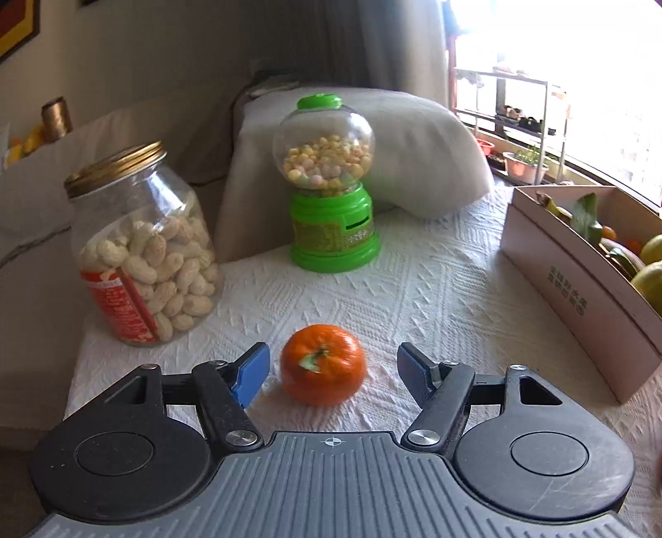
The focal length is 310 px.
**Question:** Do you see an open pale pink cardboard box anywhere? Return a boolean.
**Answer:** true

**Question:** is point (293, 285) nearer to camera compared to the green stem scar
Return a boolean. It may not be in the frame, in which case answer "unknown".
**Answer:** false

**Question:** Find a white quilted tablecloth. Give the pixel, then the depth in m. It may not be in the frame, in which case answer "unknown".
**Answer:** (435, 298), 0.24 metres

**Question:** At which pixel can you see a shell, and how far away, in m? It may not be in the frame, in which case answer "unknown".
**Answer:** (141, 253), 0.19 metres

